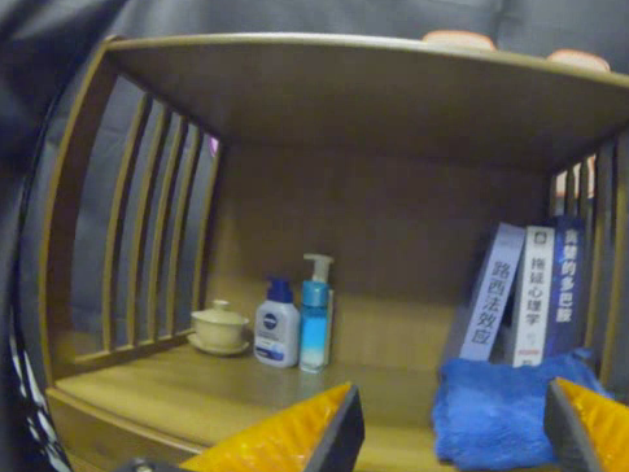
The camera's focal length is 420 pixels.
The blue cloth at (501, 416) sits 28.0 centimetres from the camera.
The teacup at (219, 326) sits 58.7 centimetres from the camera.
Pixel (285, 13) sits 68.7 centimetres from the camera.
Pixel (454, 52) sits 30.8 centimetres from the camera.
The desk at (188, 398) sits 42.3 centimetres from the camera.
